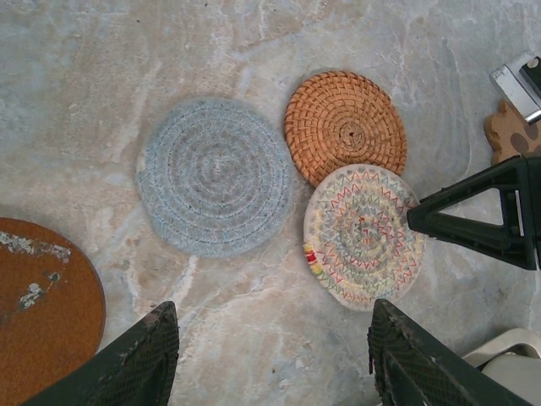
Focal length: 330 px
- further back: pixel [18, 347] or pixel [370, 51]: Pixel [370, 51]
- pixel [183, 308] camera range: 20.4 cm
- 3D distance between pixel [183, 308] and pixel [18, 347]: 8.4 cm
- pixel [32, 233] camera depth: 17.6 cm
- pixel [294, 28]/pixel [151, 393] closer to camera: Pixel [151, 393]
